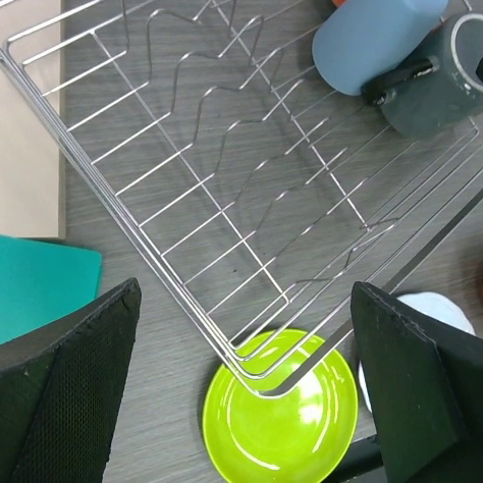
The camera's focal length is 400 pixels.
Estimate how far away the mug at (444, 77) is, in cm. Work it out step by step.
True span ≈ 7.9 cm
Opposite edges: (419, 46), (474, 115)
Span in pixels = √((474 - 419)² + (115 - 46)²) = 88 px
Distance = focal length · true span / span in pixels = 400 · 7.9 / 88 = 35.9 cm
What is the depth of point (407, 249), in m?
0.43
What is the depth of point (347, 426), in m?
0.38
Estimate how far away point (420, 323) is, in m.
0.10
